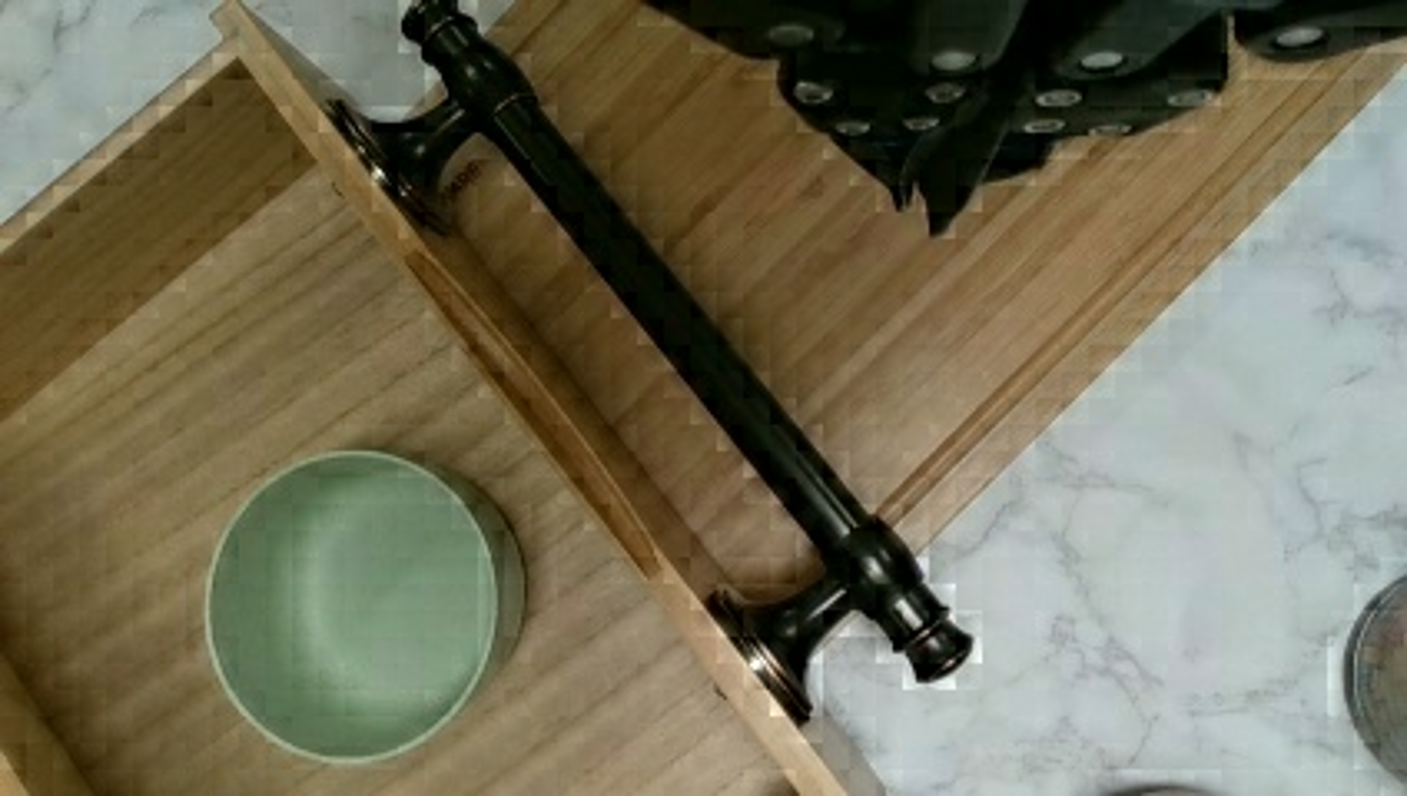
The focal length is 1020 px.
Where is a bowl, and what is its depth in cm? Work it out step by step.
Location: (356, 605)
Edge pixels: (254, 495), (463, 703)
Size in pixels = √((463 − 254)² + (703 − 495)²) = 295 px
Real size ≈ 11.5 cm
Depth = focal length × real size ÷ size in pixels = 1020 × 11.5 ÷ 295 = 39.8 cm
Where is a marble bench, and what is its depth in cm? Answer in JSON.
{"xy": [1196, 548], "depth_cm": 42.9}
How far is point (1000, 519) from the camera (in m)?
0.439
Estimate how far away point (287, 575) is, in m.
0.416
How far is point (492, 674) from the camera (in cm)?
38.9
